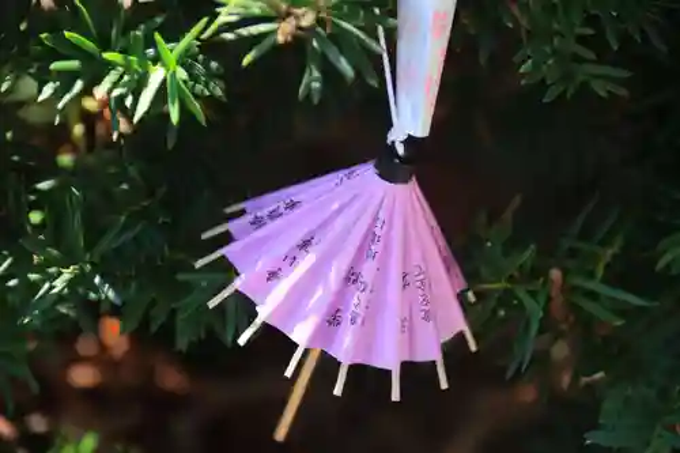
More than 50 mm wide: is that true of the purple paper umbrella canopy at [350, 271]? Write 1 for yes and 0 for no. 1
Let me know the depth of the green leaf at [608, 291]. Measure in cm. about 41.3 cm
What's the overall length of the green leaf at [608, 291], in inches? about 0.9 in
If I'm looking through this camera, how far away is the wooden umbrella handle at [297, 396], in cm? about 43.0 cm
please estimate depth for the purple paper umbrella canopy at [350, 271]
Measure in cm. about 40.4 cm
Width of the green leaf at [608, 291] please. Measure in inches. about 0.1 in
